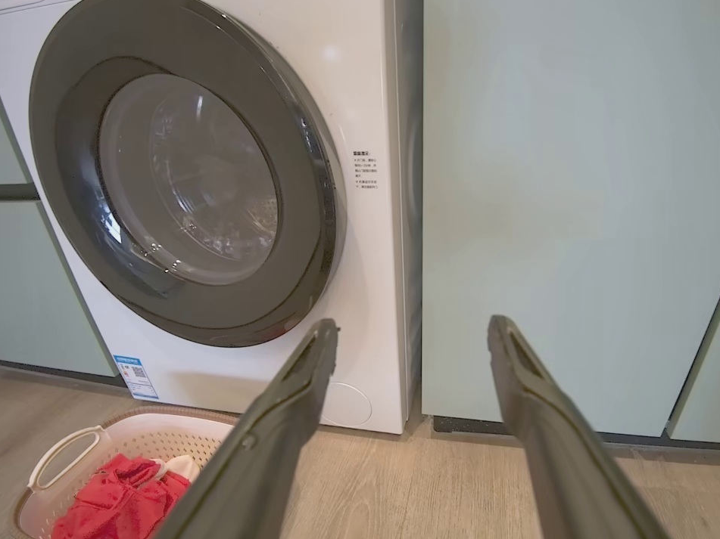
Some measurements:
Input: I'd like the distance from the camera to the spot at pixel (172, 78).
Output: Around 49.9 centimeters
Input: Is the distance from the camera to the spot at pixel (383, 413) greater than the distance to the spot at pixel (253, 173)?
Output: Yes
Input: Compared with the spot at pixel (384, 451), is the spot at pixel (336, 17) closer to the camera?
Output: Yes
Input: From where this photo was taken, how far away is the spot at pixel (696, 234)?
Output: Around 40.4 centimeters
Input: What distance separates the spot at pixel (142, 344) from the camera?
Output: Around 75.3 centimeters
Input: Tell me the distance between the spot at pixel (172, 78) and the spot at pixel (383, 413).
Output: Around 60.7 centimeters
